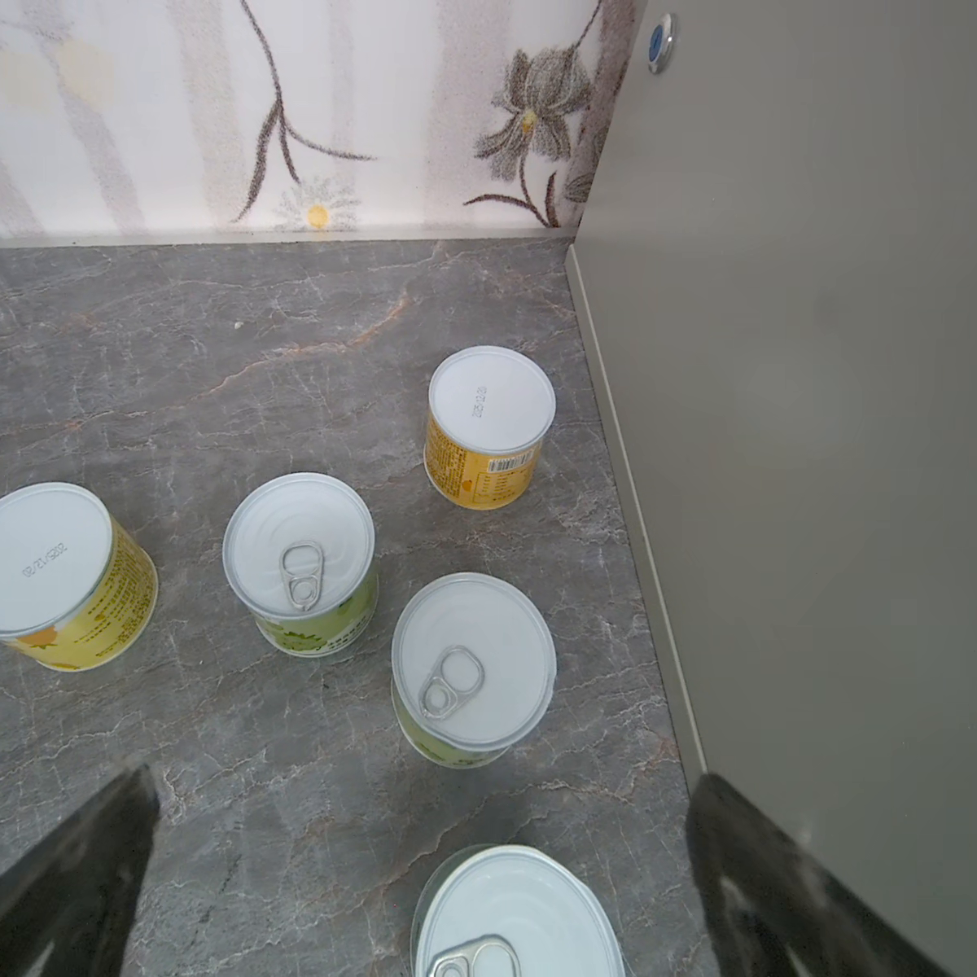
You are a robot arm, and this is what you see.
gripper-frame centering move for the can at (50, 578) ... left by 170mm / down by 67mm
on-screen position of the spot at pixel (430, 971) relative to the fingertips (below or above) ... below
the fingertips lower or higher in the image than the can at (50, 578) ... lower
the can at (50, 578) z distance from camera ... 259mm
